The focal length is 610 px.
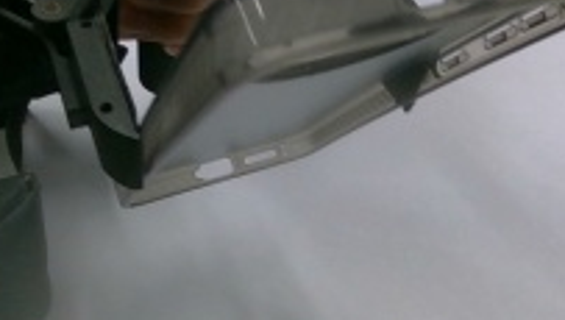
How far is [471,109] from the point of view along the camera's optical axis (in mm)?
376

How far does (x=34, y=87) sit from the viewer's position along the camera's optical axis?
0.282m

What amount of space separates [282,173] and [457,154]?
9.9 cm

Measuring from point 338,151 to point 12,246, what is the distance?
290mm

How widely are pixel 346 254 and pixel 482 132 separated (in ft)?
0.424

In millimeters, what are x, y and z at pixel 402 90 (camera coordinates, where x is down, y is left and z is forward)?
(-20, -34, 174)

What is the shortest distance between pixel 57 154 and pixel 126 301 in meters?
0.135

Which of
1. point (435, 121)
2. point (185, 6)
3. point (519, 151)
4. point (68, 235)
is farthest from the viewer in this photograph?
point (435, 121)

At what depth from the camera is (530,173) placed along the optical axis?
1.058ft

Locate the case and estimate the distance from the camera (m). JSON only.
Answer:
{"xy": [388, 32], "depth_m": 0.074}

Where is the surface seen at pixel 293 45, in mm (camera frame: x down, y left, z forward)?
(-13, -1, 69)

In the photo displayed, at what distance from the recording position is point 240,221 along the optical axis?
310 mm

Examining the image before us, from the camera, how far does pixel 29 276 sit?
0.075m

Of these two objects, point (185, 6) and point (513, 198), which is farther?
point (513, 198)

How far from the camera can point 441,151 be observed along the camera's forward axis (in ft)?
1.132

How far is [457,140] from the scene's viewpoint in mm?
352

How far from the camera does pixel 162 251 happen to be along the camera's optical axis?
29.6 cm

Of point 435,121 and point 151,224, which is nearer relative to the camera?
point 151,224
